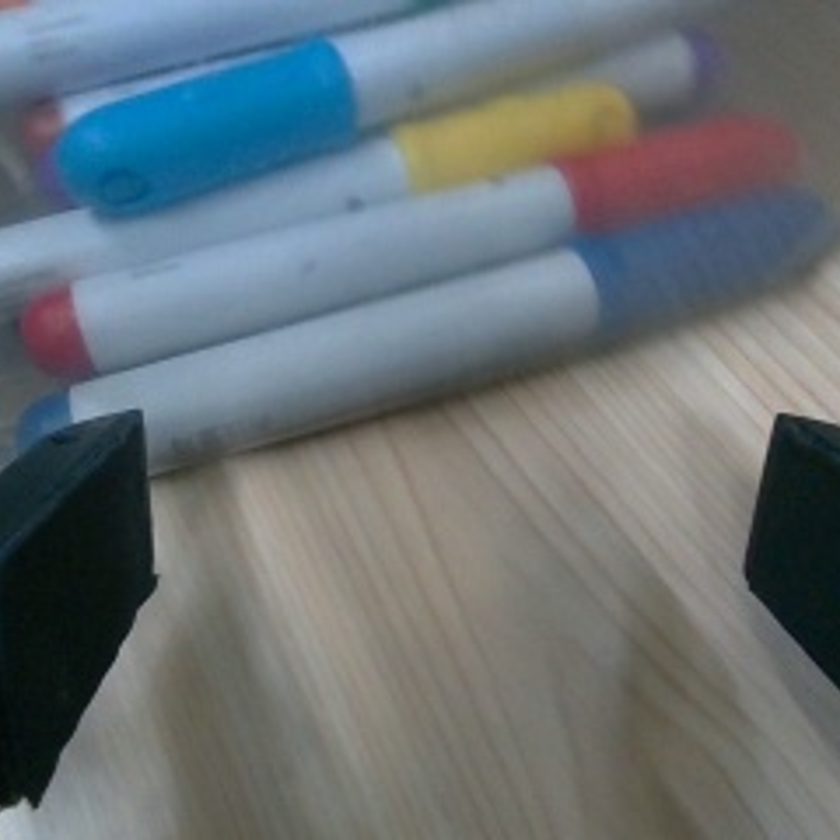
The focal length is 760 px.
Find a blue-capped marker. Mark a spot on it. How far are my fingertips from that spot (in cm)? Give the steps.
Where the fingertips would meet: pixel (433, 464), depth ~ 11.2 cm
Blue-capped marker: pixel (428, 341), depth ~ 12.6 cm
Forward = object depth - fingertip depth = 12.6 - 11.2 = 1.4 cm
Right of the fingertips ~ 0.0 cm
Down from the fingertips ~ -1.9 cm
Total distance = sqrt(forward**2 + right**2 + down**2) = sqrt(1.4**2 + 0.0**2 + (-1.9)**2) = 2.4 cm
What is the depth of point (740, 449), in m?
0.125
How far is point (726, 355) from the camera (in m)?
0.135
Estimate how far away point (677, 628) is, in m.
0.110
